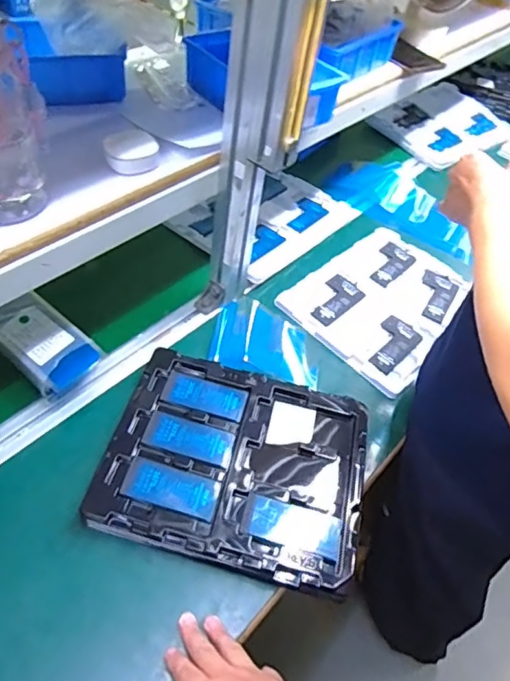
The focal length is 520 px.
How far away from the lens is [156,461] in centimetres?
58.2

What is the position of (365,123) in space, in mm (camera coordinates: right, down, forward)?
(251, -491, 1137)

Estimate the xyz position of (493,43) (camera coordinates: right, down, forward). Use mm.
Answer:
(488, -606, 1015)

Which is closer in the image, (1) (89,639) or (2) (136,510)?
(1) (89,639)

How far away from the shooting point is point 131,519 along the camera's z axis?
53.9 cm

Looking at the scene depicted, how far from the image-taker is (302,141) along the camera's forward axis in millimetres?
699

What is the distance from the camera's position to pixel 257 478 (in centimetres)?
58.0

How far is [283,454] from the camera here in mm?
605

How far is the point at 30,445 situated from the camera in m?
0.596

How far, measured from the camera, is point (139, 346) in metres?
0.701

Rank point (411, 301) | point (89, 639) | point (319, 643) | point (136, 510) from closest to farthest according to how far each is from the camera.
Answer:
point (89, 639) < point (136, 510) < point (411, 301) < point (319, 643)

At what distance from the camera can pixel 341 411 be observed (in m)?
0.652

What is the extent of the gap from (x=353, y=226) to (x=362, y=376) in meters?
0.333

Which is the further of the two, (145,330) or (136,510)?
(145,330)

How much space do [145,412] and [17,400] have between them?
0.513 ft

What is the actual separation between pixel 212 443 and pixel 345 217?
20.38 inches

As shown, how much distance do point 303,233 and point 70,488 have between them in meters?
0.542

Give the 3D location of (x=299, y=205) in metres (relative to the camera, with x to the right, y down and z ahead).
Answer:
(0.083, -0.250, 0.938)

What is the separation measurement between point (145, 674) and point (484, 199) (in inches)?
20.47

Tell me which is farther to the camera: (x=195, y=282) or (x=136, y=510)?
(x=195, y=282)

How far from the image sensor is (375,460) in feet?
2.170

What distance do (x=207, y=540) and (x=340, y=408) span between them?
0.221m

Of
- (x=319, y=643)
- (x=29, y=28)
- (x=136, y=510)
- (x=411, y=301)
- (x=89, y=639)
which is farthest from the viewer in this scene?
(x=319, y=643)
